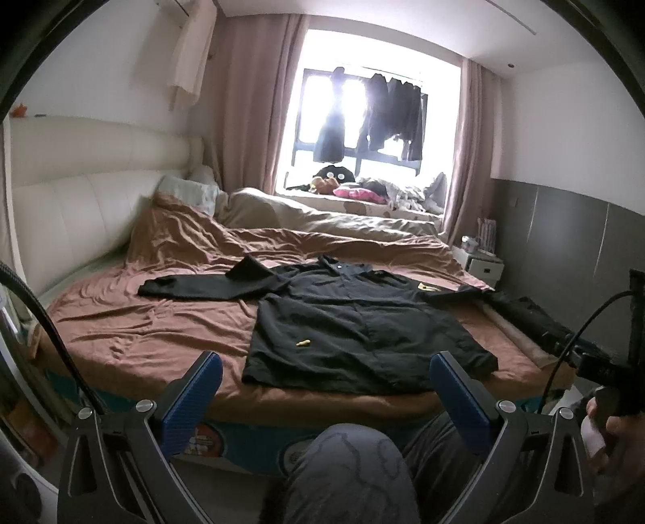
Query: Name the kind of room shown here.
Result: A bedroom
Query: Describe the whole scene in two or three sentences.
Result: A dark long-sleeved garment lies spread out on a bed with a brownish-orange sheet, in a room with pink curtains and a bright window. Dark clothes hang by the window, with plush toys on the ledge below. Two gripper jaws with blue pads reach in from the bottom, and a person's knee and hand are also visible.
Query: How far is the small yellow tag at pixel (302, 343) from me, looking through this camera, in cm? Round it. Number only.
Result: 50
Query: Farther one, the spot at pixel (241, 418) or the brown bedsheet at pixel (141, 322)?
Result: brown bedsheet at pixel (141, 322)
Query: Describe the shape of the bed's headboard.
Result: It is a wide, padded panel with a gently curved top edge.
Query: need distance the large black jacket at pixel (363, 322) to the spot at pixel (334, 323)
I need it in cm. Round it. Number only.
Result: 7
